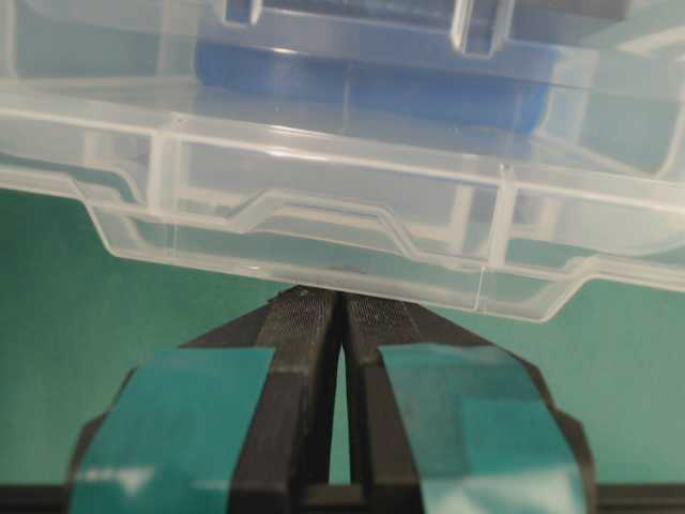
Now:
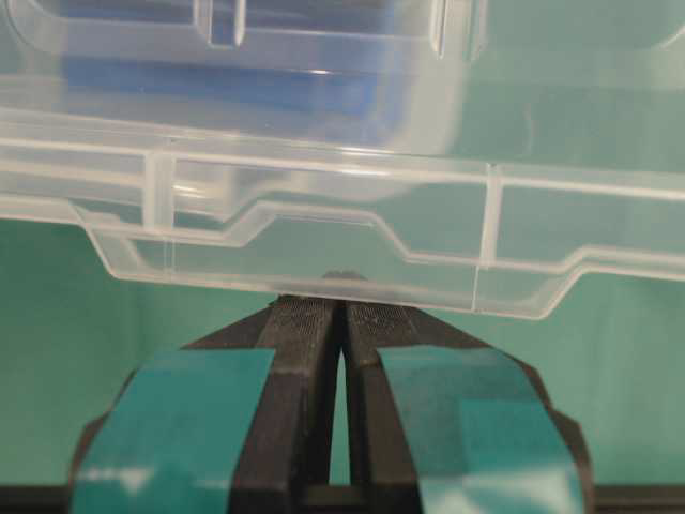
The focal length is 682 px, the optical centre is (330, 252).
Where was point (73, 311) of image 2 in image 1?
[190, 309]
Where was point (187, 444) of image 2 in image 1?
on the gripper
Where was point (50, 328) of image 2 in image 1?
[166, 326]
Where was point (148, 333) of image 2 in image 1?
hidden
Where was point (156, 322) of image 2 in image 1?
hidden
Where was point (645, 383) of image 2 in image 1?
out of view
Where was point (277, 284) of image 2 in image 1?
moved
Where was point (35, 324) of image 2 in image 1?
[150, 322]
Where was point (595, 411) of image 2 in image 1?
out of view
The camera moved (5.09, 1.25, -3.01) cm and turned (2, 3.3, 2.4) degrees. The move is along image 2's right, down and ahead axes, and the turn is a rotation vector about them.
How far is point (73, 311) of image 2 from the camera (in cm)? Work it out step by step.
Match in image 1: (190, 309)
Lens distortion: small
With the camera's turn undone = (190, 309) rotated by (-2, -3.3, -2.4) degrees = (151, 341)
Parallax in x = 151 - 73 = 78 px
Pixels from centre = 151 - 330 = -179 px
Depth = (focal length * move right - pixels from centre * move ahead) / parallax = (682 * 5.09 - (-179) * (-3.01)) / 78 = (3471.38 - 538.79) / 78 = 2932.59 / 78 = 37.6 cm
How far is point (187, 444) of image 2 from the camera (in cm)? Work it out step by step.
Match in image 1: it moves with the camera, so can't triangulate
Depth by eye ~ 6.8 cm
